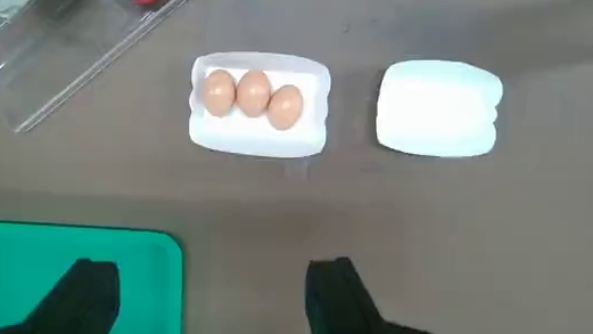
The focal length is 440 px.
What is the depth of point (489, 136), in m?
0.537
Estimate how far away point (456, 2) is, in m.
0.553
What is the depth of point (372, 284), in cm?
60.5
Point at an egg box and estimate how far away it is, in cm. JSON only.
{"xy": [258, 139], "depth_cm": 56.2}
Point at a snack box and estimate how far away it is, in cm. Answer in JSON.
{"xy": [439, 107], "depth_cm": 54.3}
